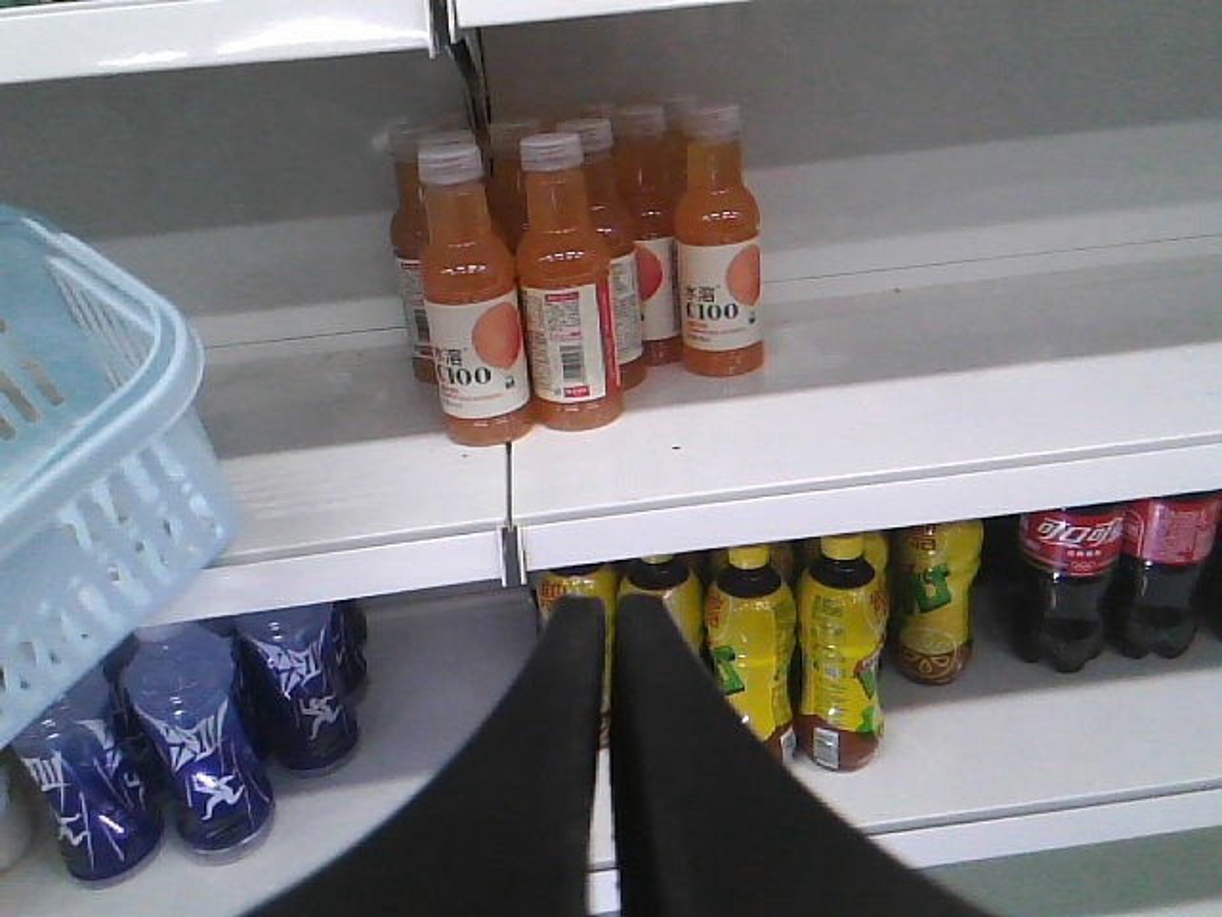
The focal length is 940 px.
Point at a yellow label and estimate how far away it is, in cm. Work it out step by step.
Pixel: (749, 629)
Edge pixels: (715, 661), (789, 661)
Apparent size = 789 − 715 = 74 px
True size ≈ 5.5 cm
Depth = focal length × true size ÷ apparent size = 940 × 5.5 ÷ 74 = 69.9 cm
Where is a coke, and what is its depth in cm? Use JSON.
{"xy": [1072, 545], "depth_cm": 76.6}
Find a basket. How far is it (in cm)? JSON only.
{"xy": [117, 505], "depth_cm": 40.6}
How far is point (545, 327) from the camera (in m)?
0.63
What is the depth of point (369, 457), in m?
0.66
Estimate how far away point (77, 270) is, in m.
0.51
